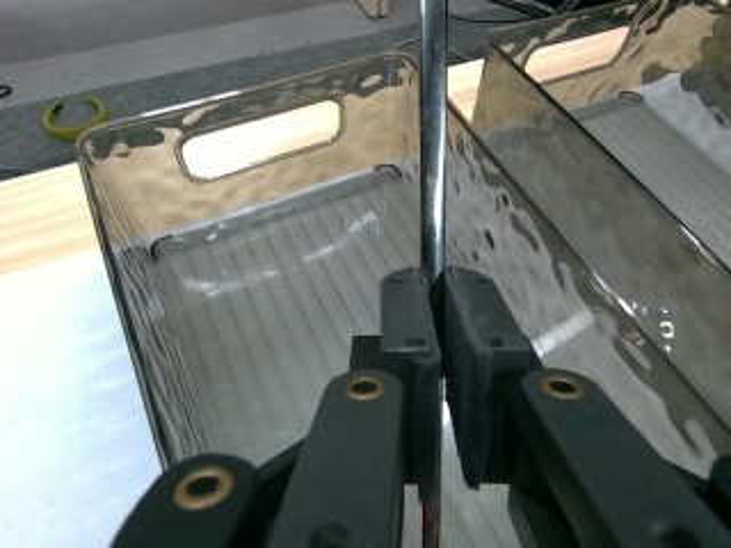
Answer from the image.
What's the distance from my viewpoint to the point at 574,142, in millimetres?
224 millimetres from the camera.
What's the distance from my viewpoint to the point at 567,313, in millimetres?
195 millimetres from the camera.
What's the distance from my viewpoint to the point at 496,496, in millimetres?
200 millimetres from the camera.
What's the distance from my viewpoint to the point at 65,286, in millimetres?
255 millimetres from the camera.
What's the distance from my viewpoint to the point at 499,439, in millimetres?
76 millimetres from the camera.
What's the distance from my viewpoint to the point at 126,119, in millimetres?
219 millimetres from the camera.
